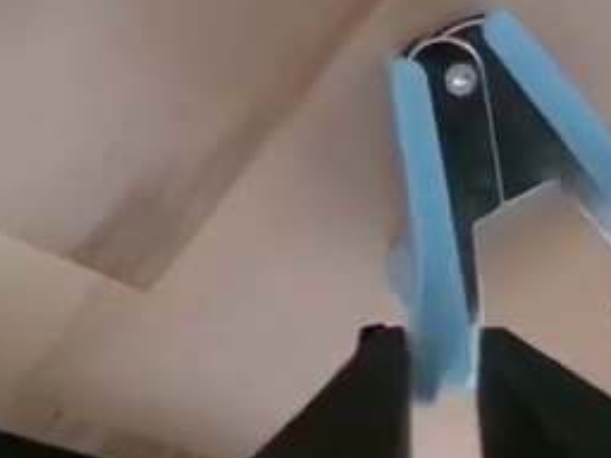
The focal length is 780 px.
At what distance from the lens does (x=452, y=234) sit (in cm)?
9.9

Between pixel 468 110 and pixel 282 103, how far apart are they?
0.025 m

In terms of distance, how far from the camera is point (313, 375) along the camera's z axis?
13.7 centimetres

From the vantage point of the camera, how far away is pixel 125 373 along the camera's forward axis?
0.129m

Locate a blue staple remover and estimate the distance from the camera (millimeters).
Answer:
[526, 177], 98 millimeters

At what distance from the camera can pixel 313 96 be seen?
103 millimetres

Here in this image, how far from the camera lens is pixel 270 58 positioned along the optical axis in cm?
9.9

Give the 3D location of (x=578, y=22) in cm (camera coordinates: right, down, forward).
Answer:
(3.7, -2.8, 10.3)

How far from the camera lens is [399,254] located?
123mm

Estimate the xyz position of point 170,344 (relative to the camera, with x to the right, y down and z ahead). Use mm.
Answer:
(-21, 19, 126)

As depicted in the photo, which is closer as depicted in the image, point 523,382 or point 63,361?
point 523,382

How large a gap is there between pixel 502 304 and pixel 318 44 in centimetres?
6.1

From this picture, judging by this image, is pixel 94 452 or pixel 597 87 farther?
pixel 94 452

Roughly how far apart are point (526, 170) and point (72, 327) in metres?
0.072

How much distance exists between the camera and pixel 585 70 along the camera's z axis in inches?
4.23

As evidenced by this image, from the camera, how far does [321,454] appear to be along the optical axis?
0.225ft

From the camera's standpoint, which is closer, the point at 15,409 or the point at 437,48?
the point at 437,48
